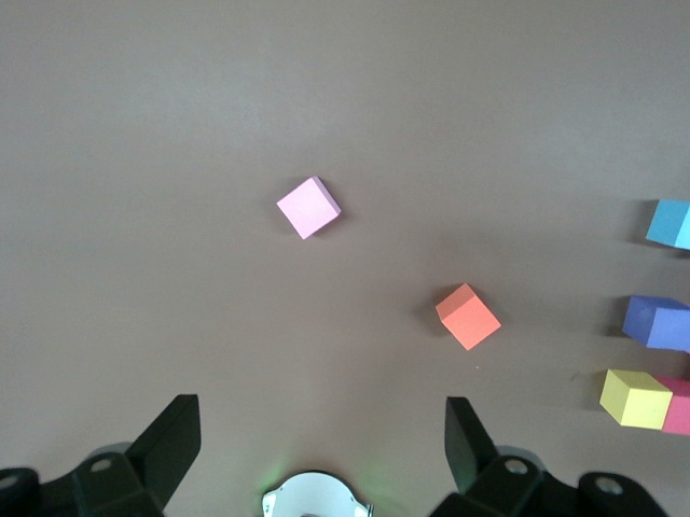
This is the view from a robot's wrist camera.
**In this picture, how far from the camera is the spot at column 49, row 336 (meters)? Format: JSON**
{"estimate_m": 0.700}

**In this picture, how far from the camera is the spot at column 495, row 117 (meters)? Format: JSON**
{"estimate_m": 0.581}

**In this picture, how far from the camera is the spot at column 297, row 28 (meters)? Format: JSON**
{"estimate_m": 0.567}

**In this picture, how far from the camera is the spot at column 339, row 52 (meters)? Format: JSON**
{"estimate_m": 0.572}

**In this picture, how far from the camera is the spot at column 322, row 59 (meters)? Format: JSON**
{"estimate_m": 0.575}

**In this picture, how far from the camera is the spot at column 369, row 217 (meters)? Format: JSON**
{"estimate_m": 0.624}

